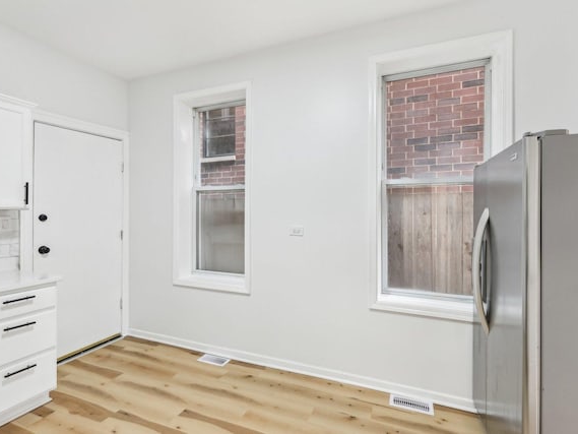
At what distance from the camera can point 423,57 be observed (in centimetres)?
229

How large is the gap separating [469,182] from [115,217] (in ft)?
10.7

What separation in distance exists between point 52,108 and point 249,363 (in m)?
2.80

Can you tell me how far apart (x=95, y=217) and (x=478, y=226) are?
3.24 m

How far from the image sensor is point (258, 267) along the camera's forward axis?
2847mm

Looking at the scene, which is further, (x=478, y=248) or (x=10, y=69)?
(x=10, y=69)

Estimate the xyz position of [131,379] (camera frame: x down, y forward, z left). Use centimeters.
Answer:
(128, 258, 124)

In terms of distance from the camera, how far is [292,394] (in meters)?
2.36

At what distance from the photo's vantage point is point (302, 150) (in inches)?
105

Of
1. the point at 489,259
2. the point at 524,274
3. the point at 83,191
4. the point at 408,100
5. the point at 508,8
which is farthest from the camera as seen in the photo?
the point at 83,191

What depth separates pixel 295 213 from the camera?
2.69m

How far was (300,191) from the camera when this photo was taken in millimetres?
2673

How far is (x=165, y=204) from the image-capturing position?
3.31 metres

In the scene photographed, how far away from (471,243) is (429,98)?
1.13 metres

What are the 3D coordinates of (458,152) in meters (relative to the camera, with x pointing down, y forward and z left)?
(-0.47, 2.37, -1.25)

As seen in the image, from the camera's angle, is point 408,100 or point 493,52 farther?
point 408,100

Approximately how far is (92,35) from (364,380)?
344 centimetres

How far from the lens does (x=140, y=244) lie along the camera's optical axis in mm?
3438

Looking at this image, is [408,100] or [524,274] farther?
[408,100]

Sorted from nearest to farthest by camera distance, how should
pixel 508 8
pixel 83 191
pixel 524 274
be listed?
pixel 524 274, pixel 508 8, pixel 83 191

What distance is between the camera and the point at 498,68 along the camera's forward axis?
2103mm

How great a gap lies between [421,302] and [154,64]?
3.16m

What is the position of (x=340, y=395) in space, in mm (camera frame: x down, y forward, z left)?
(1296, 2339, -376)
